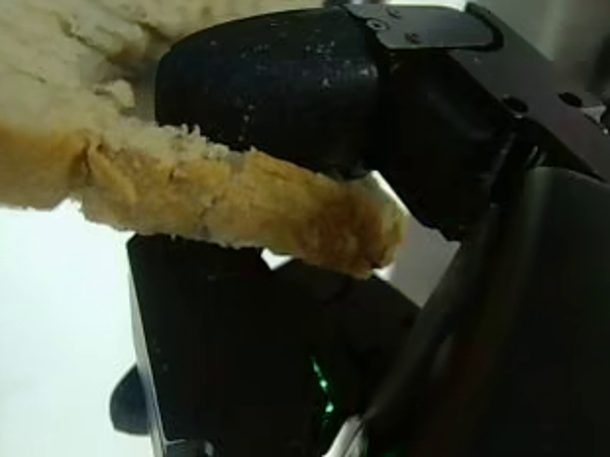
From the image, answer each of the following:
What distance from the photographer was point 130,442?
41.9 centimetres

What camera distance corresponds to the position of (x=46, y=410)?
13.94 inches

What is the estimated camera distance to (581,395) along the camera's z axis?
5.8 centimetres

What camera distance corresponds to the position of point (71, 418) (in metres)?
0.37

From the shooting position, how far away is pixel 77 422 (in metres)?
0.38

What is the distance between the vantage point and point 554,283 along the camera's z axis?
0.07 meters

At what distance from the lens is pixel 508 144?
0.10 meters
